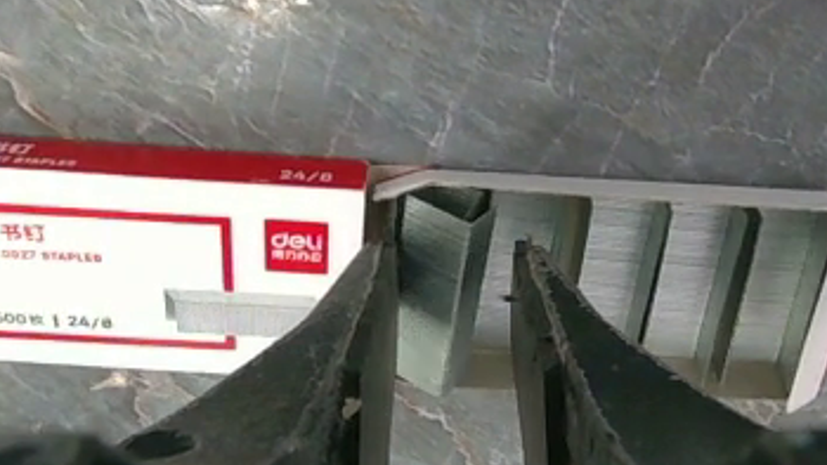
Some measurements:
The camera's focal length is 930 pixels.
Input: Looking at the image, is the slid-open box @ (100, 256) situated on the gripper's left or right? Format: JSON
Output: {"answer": "left"}
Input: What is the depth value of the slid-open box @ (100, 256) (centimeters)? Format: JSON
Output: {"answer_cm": 14.6}
